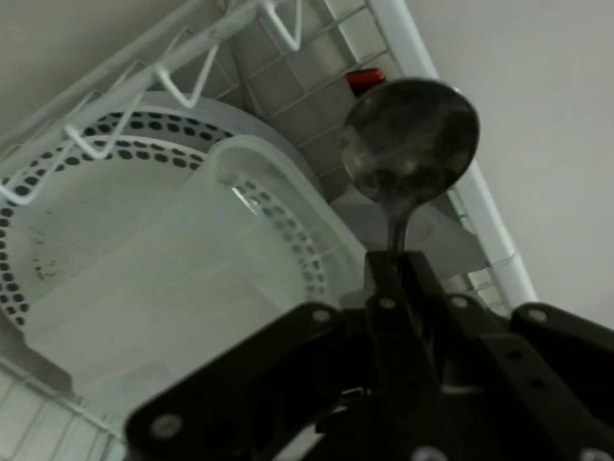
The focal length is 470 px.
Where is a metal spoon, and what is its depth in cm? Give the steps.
Position in the image: (410, 138)
Opposite edges: (362, 194), (452, 86)
Span in pixels = √((452 − 362)² + (194 − 86)²) = 141 px
Actual span ≈ 4.6 cm
Depth = focal length × actual span ÷ span in pixels = 470 × 4.6 ÷ 141 = 15.3 cm
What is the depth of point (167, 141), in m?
0.29
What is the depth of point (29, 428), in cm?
43.5
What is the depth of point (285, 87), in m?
0.36
